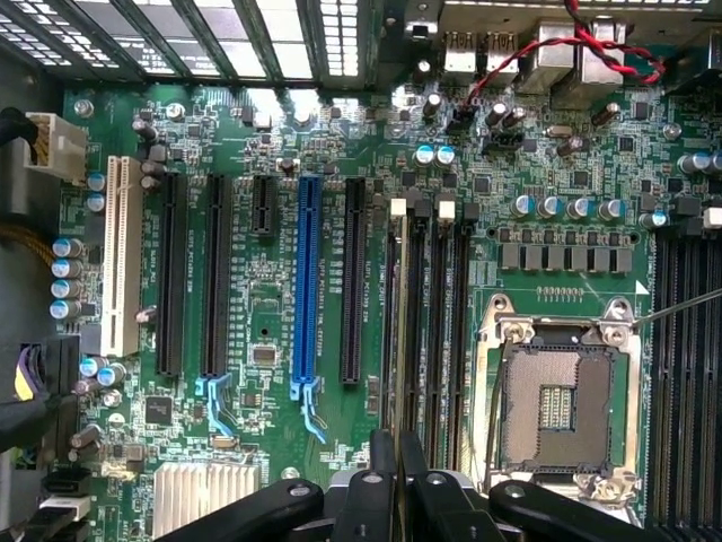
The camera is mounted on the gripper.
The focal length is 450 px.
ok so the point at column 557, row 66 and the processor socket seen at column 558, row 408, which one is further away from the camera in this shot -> I think the processor socket seen at column 558, row 408.
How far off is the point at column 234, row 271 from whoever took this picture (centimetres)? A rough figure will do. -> The depth is 20 centimetres.
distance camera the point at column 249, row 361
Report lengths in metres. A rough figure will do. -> Depth: 0.20 metres.
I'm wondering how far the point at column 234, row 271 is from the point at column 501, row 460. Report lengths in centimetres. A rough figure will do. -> 15 centimetres or so.
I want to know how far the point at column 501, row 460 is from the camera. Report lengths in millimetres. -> Close to 202 millimetres.
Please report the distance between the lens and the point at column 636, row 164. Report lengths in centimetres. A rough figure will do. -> About 20 centimetres from the camera.
